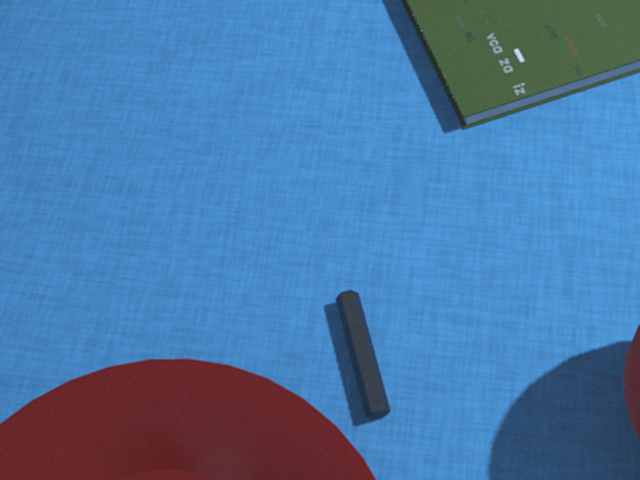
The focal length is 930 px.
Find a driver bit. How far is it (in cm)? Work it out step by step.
Pixel: (362, 355)
Endpoints: (346, 291), (379, 417)
Apparent size = sqrt((379 - 346)**2 + (417 - 291)**2) = 130 px
Physical size ~ 5.0 cm
Distance = focal length * physical size / apparent size = 930 * 5.0 / 130 = 35.8 cm
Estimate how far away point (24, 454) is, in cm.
33.3
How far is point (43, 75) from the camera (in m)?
0.433
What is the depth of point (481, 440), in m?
0.330
